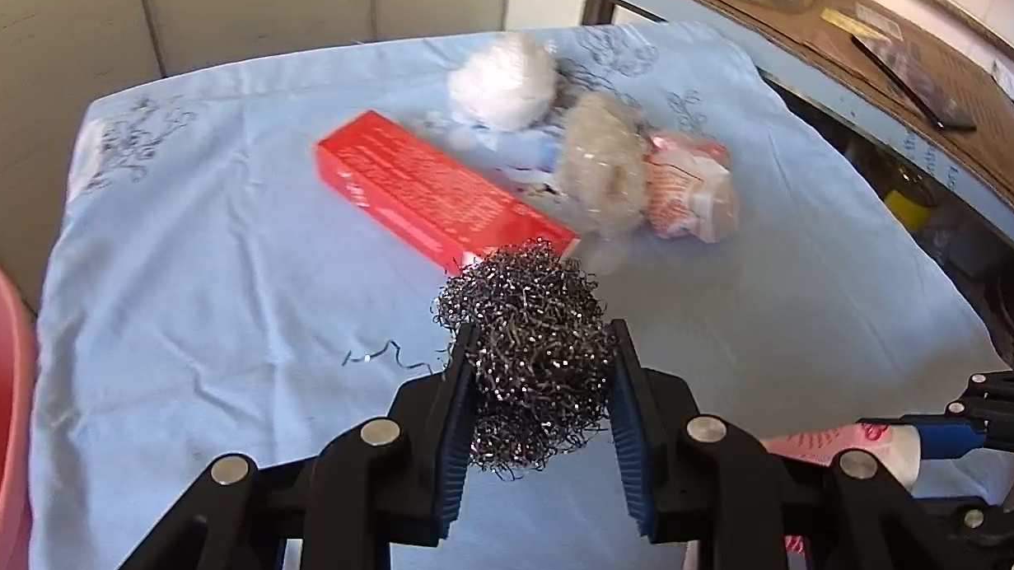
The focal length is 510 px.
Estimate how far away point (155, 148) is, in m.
0.237
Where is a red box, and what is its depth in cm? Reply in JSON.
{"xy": [413, 188], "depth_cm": 23.4}
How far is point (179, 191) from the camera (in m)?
0.230
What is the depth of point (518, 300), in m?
0.132
